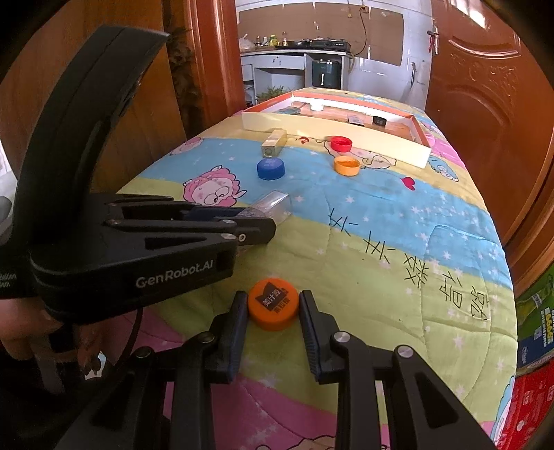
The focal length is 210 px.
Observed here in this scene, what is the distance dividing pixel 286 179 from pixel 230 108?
0.332 metres

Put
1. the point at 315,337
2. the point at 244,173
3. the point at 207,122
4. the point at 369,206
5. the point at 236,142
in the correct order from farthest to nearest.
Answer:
the point at 207,122 → the point at 236,142 → the point at 244,173 → the point at 369,206 → the point at 315,337

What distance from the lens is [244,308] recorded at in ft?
0.336

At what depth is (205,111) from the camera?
0.366 m

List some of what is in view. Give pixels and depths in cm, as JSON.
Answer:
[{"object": "orange bottle cap", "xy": [274, 308], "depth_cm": 10.9}]

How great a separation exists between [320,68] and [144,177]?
76.25 inches

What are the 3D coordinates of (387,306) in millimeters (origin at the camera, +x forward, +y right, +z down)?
(122, 74, 43)

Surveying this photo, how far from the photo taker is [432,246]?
0.492 ft

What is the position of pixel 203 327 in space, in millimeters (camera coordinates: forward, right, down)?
(121, -45, 54)

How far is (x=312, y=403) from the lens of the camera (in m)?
0.088

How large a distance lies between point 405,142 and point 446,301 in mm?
214

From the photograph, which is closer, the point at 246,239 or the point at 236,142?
the point at 246,239

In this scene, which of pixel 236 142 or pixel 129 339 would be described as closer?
pixel 129 339

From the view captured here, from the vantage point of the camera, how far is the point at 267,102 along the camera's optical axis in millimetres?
358

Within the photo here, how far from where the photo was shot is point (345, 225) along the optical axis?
170mm

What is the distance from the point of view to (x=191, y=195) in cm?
21.2

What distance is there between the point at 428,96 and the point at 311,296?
1.286 m

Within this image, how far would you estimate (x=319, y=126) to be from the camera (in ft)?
0.888
